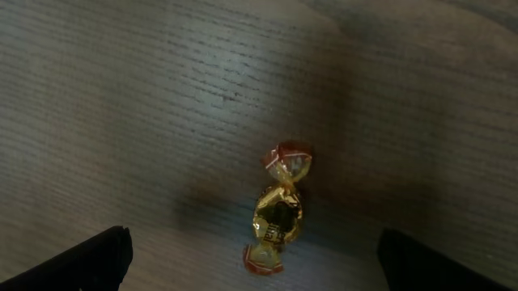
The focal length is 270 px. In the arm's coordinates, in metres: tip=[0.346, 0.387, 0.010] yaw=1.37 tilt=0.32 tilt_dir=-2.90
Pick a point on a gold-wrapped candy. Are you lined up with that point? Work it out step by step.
Gold-wrapped candy: pixel (278, 212)
Going straight down, the gripper lands at: (261, 220)
Offset right in the picture ~ 0.007 m
Offset up in the picture ~ 0.005 m
Picture right, in the arm's axes = (cos(yaw), sin(yaw)) = (cos(1.37), sin(1.37)) = (0.199, 0.980)
Picture up, in the arm's axes = (-sin(yaw), cos(yaw)) = (-0.980, 0.199)
Move = offset right * picture right + offset up * picture up = 0.007 * (0.199, 0.980) + 0.005 * (-0.980, 0.199) = (-0.004, 0.008) m
Goal = tip + move = (0.346, 0.387) + (-0.004, 0.008) = (0.342, 0.395) m
Length of the move = sqrt((-0.004)**2 + 0.008**2) = 0.009 m
Lined up (within 0.02 m)? 0.009 < 0.02, so yes
